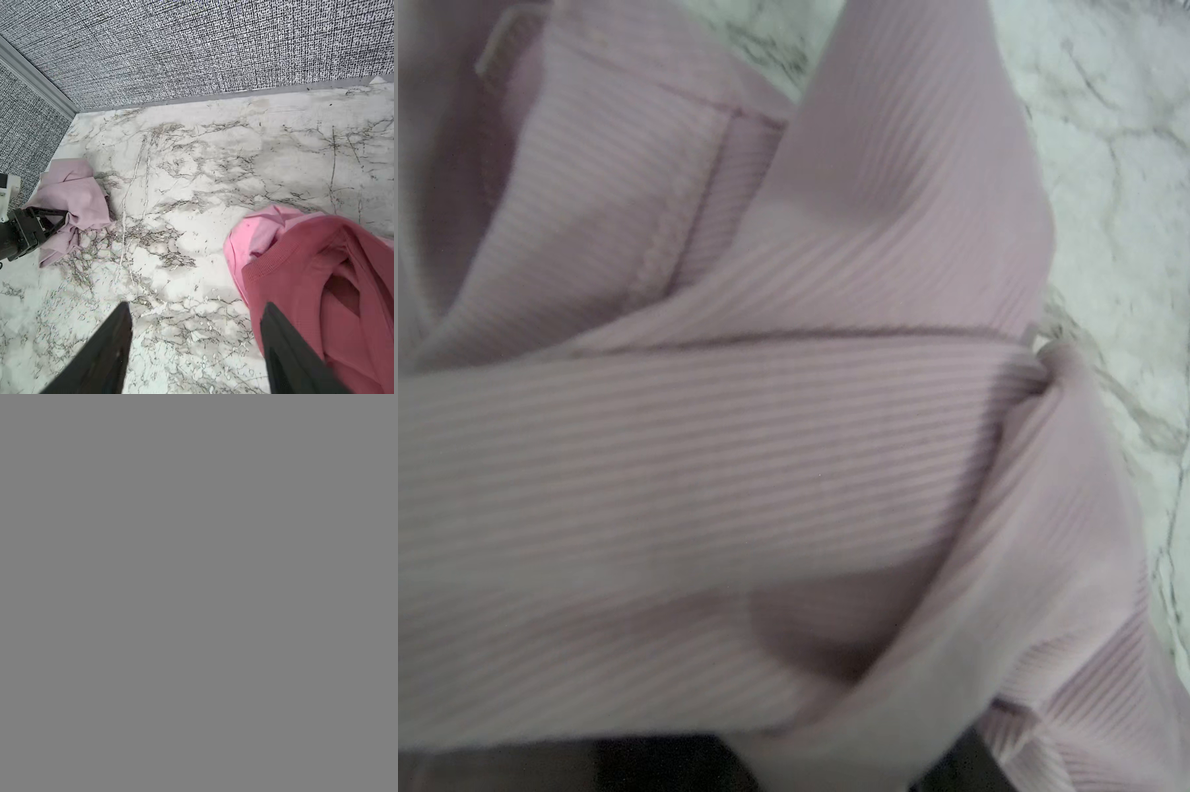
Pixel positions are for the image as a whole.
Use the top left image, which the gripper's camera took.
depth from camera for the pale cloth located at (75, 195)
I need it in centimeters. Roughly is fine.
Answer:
The photo places the pale cloth located at (75, 195) at a depth of 46 cm.
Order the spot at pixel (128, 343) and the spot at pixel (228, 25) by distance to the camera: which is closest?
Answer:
Looking at the spot at pixel (128, 343) and the spot at pixel (228, 25), the camera sits closer to the spot at pixel (128, 343).
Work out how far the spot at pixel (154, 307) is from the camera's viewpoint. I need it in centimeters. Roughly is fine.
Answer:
Seen from the camera, the spot at pixel (154, 307) lies at a depth of 34 cm.
